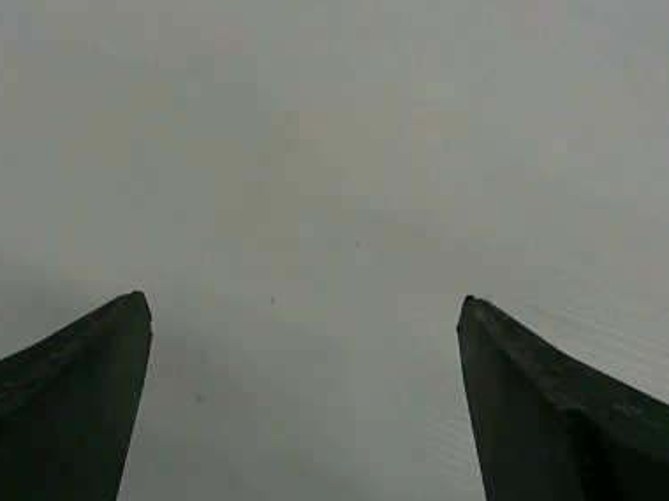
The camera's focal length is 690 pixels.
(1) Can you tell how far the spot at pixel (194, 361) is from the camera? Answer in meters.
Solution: Around 0.277 meters.
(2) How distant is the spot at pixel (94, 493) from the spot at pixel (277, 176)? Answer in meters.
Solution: approx 0.192 meters
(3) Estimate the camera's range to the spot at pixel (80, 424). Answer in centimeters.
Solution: 11.0 centimeters, roughly.
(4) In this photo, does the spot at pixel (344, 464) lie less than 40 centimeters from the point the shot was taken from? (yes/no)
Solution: Yes
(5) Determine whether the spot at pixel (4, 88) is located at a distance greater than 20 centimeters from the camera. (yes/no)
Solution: Yes
